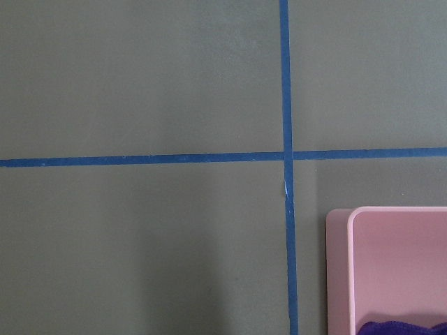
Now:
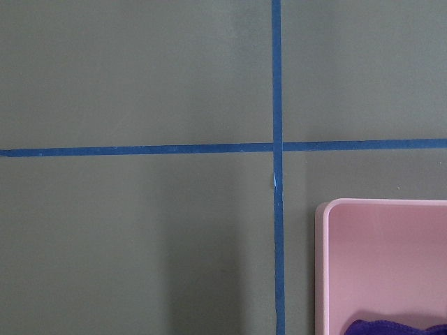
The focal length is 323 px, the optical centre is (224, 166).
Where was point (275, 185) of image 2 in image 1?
[286, 193]
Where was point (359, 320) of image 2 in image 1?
[370, 322]
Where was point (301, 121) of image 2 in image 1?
[310, 130]
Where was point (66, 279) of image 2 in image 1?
[72, 294]
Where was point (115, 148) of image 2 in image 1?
[123, 157]
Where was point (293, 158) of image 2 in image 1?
[304, 167]
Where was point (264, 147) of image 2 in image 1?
[275, 156]
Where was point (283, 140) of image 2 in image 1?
[294, 149]
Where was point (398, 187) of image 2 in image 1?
[402, 193]
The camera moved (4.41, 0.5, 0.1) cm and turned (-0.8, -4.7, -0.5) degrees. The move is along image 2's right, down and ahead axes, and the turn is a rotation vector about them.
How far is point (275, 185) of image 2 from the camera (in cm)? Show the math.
Match in image 1: (286, 193)
Lens distortion: small
Without the rotation = (286, 193) rotated by (0.8, 4.7, 0.5) degrees = (314, 190)
Parallax in x = 314 − 275 = 39 px
Pixels from centre = 314 − 224 = 90 px
Depth = (focal length × move right − pixels from centre × move ahead) / parallax = (323 × 4.41 − 90 × 0.1) / 39 = (1424.43 − 9) / 39 = 1415.43 / 39 = 36.3 cm
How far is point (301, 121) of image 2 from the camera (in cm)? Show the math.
Match in image 1: (310, 130)
Lens distortion: small
Without the rotation = (310, 130) rotated by (0.8, 4.7, 0.5) degrees = (340, 125)
Parallax in x = 340 − 301 = 39 px
Pixels from centre = 340 − 224 = 116 px
Depth = (focal length × move right − pixels from centre × move ahead) / parallax = (323 × 4.41 − 116 × 0.1) / 39 = (1424.43 − 11.6) / 39 = 1412.83 / 39 = 36.2 cm
